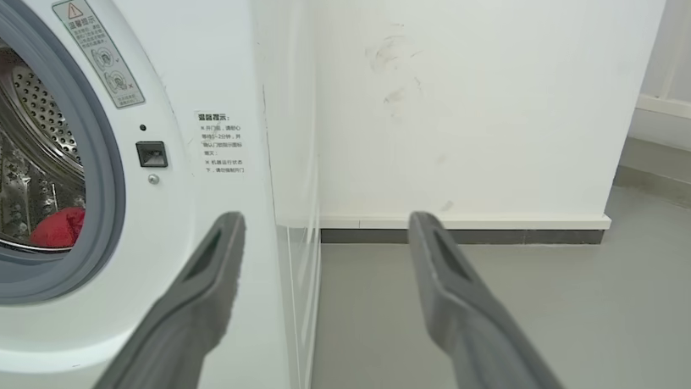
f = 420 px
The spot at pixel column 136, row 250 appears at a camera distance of 38.5 cm.
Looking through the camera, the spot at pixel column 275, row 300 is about 38.4 cm away.
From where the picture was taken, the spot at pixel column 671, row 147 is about 144.2 cm away.
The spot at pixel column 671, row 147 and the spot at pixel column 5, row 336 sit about 181.6 cm from each other.
